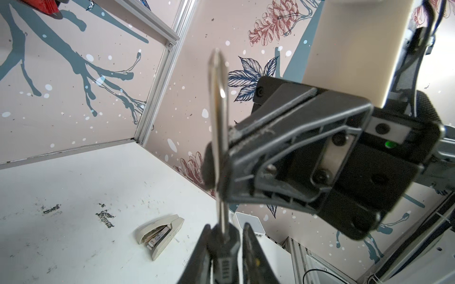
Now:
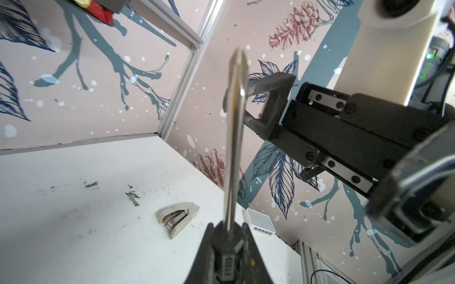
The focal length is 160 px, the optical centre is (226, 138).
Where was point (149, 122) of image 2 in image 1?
[124, 127]
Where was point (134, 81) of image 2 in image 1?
[102, 83]
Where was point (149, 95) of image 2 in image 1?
[121, 98]
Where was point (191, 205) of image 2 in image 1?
[174, 218]
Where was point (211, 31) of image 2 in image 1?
[187, 25]
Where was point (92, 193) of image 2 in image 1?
[52, 220]
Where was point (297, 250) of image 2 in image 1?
[287, 248]
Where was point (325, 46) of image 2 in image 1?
[305, 41]
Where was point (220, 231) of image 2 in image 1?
on the gripper
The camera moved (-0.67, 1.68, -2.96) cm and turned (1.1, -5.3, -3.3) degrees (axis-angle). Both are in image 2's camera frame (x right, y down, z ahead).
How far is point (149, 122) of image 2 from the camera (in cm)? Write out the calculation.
Match in image 1: (124, 127)
Lens distortion: small
Corrected for the turn = (124, 127) rotated by (-1.1, 5.3, 3.3) degrees = (144, 125)
Shift in x = 144 - 149 = -5 px, too small to triangulate
Depth by eye: about 69.5 cm
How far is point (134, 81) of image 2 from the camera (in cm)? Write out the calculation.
Match in image 1: (102, 83)
Lens distortion: small
Corrected for the turn = (102, 83) rotated by (-1.1, 5.3, 3.3) degrees = (128, 84)
Shift in x = 128 - 134 = -6 px, too small to triangulate
Depth by eye: about 54.3 cm
